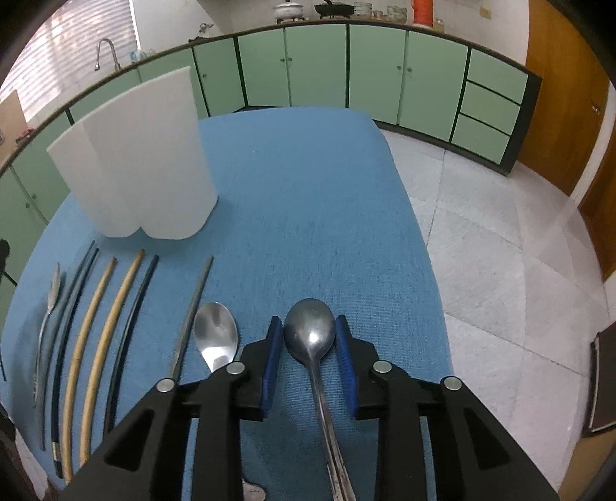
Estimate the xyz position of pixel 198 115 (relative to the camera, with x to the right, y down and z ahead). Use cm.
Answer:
(-81.0, -108.4, 136.2)

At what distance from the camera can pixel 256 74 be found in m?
1.43

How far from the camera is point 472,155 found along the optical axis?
1.15 m

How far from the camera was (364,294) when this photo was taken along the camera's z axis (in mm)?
137

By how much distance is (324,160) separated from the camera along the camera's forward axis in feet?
0.74

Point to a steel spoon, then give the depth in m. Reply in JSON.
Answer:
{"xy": [310, 337], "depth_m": 0.111}

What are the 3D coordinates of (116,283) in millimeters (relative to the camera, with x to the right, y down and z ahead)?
(-161, 17, 150)

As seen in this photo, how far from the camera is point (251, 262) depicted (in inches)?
6.11

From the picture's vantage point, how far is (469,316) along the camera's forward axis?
62.6 centimetres

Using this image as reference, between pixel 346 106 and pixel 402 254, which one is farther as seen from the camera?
pixel 346 106

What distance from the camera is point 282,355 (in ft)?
0.39

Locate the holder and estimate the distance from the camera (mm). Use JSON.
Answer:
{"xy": [142, 165], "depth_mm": 111}

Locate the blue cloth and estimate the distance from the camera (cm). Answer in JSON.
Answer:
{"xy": [308, 192], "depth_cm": 19.4}

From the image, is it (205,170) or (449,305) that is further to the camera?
(449,305)

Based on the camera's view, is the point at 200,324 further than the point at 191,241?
No

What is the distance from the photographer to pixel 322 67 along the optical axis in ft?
3.93

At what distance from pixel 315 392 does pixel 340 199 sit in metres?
0.14

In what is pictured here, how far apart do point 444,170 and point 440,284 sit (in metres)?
0.77

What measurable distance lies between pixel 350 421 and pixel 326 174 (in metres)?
0.20

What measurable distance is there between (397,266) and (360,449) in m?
0.11
